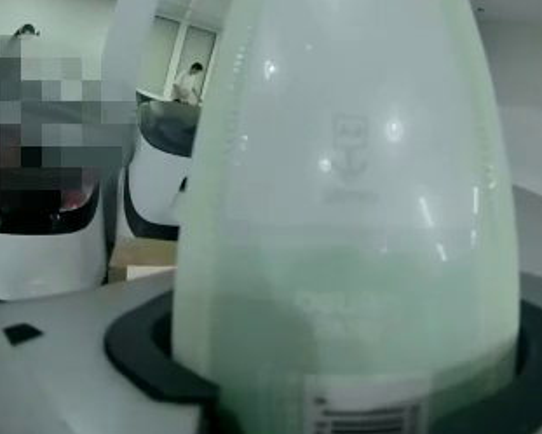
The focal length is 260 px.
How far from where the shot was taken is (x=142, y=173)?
991 mm

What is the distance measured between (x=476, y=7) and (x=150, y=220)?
1216 mm

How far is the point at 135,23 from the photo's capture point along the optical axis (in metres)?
1.180

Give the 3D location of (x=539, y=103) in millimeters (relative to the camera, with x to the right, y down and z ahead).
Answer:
(485, -171, 291)

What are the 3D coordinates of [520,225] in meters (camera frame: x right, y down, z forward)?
(0.449, 0.052, 0.366)

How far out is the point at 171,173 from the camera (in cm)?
97.4

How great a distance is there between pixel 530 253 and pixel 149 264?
3.104 feet

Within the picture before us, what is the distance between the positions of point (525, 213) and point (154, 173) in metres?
1.099

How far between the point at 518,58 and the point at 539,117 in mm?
134

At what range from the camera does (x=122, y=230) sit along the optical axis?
3.653ft

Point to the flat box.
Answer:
(349,199)

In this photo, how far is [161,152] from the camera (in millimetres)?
940

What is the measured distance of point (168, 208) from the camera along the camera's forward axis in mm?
1030

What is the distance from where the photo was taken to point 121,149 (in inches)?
6.77

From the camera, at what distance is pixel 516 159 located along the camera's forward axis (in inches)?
14.06
